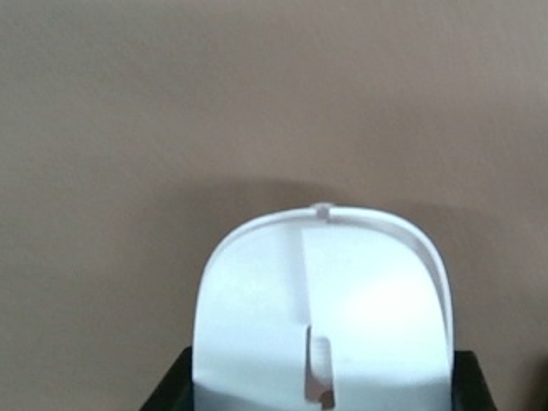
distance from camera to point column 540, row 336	0.17 m
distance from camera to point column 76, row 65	0.16 m
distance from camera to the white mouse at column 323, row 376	0.15 m
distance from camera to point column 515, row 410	0.17 m
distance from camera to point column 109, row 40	0.16 m
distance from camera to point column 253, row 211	0.17 m
